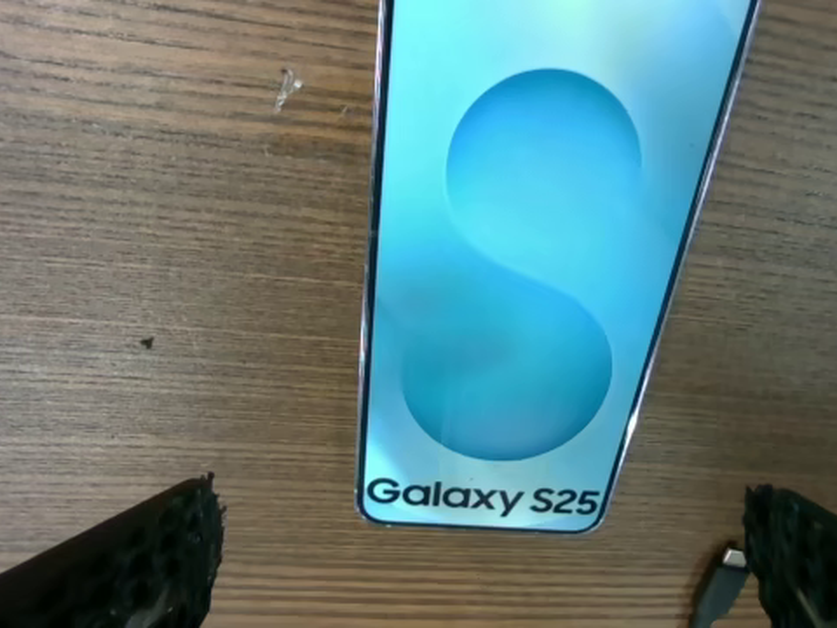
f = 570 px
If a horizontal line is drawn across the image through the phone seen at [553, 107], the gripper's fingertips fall below it.
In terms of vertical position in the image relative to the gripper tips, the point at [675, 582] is further down.
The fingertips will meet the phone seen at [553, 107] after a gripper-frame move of 1.3 cm right, 6.0 cm up and 4.8 cm forward.
